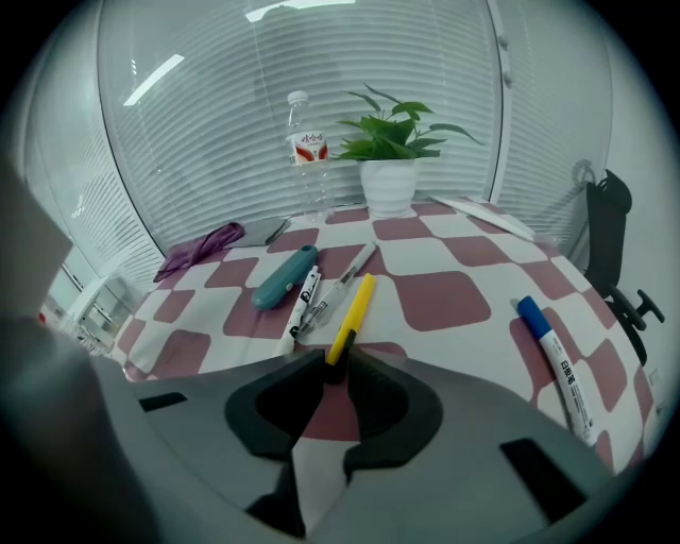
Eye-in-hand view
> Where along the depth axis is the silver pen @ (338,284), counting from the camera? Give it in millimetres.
161 mm
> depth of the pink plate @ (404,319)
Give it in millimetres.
not in this picture
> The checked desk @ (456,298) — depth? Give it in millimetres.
130 mm
